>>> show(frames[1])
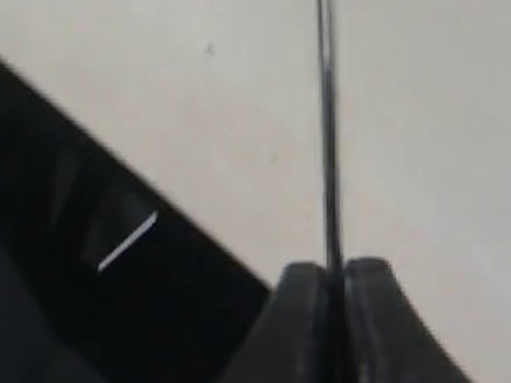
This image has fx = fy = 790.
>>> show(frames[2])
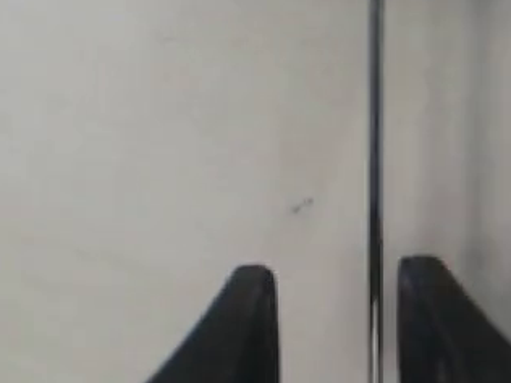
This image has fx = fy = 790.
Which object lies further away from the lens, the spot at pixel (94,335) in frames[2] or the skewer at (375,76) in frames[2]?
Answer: spot at pixel (94,335) in frames[2]
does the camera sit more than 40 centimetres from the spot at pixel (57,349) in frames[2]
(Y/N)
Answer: N
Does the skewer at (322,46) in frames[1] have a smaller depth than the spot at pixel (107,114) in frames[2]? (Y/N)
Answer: N
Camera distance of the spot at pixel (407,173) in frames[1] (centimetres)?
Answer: 21.1
